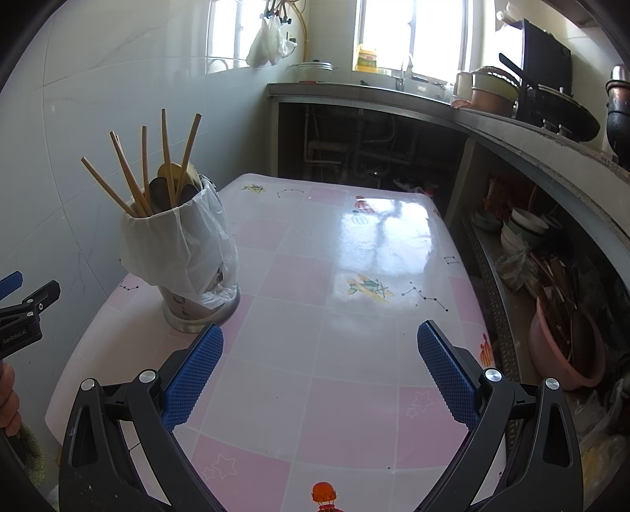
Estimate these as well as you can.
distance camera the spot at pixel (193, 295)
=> 22.8cm
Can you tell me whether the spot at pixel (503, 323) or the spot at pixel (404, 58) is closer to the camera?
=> The spot at pixel (503, 323)
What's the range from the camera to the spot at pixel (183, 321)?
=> 27.3cm
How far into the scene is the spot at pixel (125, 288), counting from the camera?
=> 30.4cm
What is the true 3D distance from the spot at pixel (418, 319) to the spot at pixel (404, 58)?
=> 171.7cm
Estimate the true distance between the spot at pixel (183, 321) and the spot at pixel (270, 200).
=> 36.2cm
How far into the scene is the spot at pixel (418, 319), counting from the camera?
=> 30.8cm
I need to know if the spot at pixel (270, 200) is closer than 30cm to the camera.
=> No
